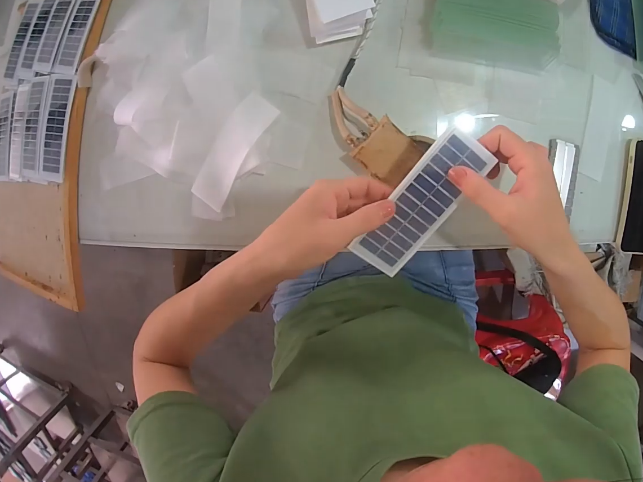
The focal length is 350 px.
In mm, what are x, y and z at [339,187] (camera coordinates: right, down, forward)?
(15, -45, 287)

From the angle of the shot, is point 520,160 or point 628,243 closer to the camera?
point 520,160

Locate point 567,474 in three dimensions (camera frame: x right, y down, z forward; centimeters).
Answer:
(16.6, 18.3, 16.4)

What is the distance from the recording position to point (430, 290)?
19.45 inches

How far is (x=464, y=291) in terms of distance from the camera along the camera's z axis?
506 mm

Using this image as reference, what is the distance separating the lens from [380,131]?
0.318m

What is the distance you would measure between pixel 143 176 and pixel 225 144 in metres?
0.124

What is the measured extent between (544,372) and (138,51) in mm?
1044

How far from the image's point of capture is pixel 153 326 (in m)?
0.317

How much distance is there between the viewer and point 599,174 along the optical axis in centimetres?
32.6

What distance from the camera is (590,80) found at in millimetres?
297

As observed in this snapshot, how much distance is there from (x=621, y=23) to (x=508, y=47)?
205 millimetres

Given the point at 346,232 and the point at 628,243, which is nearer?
the point at 346,232

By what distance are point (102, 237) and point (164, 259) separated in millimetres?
899

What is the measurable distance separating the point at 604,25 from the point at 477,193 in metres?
0.342

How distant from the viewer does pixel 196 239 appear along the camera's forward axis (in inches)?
15.82

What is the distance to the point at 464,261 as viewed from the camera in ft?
1.697

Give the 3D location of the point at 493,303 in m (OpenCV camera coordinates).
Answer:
(0.643, 0.251, 1.184)

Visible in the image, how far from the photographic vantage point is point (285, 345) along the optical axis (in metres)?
0.490

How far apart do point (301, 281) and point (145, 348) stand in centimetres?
27.0
